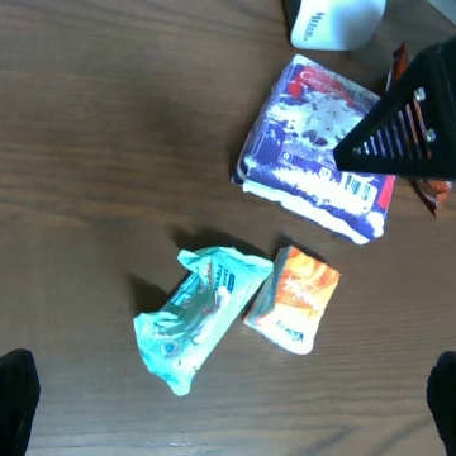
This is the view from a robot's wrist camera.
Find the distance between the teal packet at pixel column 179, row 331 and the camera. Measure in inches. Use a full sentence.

The teal packet at pixel column 179, row 331 sits 11.6 in from the camera.

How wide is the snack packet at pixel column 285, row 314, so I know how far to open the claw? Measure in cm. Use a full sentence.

The span of the snack packet at pixel column 285, row 314 from edge to edge is 5.2 cm.

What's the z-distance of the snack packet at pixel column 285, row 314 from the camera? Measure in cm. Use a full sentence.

The distance from the camera to the snack packet at pixel column 285, row 314 is 31.8 cm.

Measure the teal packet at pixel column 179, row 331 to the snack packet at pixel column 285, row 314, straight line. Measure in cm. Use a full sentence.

distance from the teal packet at pixel column 179, row 331 to the snack packet at pixel column 285, row 314 is roughly 8.3 cm

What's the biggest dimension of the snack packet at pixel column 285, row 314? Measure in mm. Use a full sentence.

The longest side of the snack packet at pixel column 285, row 314 is approximately 74 mm.

